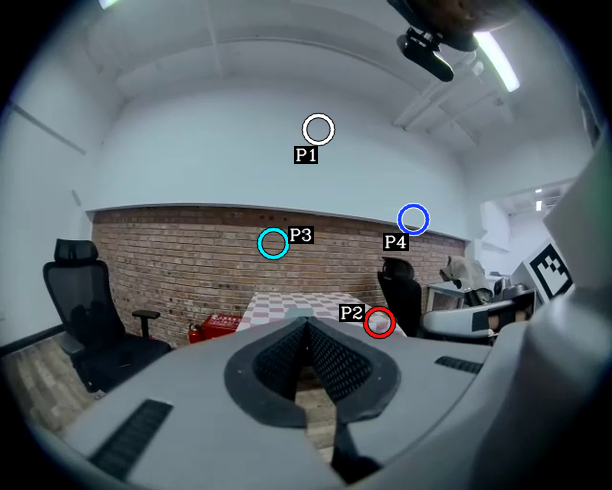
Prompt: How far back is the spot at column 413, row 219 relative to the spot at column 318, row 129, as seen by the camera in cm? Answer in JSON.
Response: {"answer_cm": 19.2}

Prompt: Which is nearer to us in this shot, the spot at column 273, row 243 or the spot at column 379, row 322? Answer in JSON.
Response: {"answer": "spot at column 379, row 322"}

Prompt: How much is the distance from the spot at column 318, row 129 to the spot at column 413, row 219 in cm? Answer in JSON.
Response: {"answer_cm": 133.0}

